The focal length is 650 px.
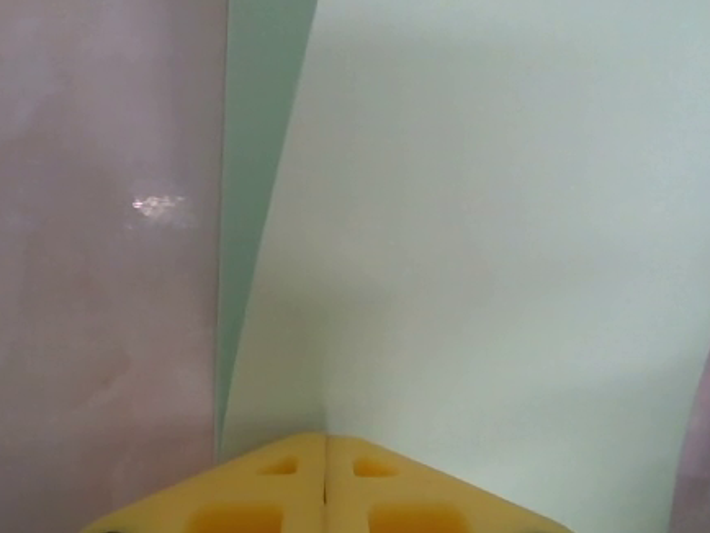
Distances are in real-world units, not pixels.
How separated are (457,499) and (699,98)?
0.096m

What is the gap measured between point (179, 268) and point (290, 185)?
0.73 inches

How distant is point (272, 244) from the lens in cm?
8.8

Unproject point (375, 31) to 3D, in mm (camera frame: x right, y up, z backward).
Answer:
(3, 33, -90)

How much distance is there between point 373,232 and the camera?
94mm

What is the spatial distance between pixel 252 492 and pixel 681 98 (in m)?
0.106

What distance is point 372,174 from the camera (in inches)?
3.67

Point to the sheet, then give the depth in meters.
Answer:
[529, 162], 0.107 meters

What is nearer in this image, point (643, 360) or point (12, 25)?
point (12, 25)

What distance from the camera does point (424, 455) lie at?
10.4 centimetres

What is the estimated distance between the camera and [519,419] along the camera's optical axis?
0.113 metres

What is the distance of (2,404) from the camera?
0.075 meters

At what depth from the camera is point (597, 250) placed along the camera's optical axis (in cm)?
11.7

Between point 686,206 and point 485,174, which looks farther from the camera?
point 686,206

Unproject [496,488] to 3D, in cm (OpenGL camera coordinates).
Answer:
(2.4, -3.8, -11.3)

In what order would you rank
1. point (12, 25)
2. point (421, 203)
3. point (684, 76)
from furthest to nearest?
point (684, 76), point (421, 203), point (12, 25)

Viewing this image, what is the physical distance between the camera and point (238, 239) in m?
0.086

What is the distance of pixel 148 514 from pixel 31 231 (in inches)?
1.37
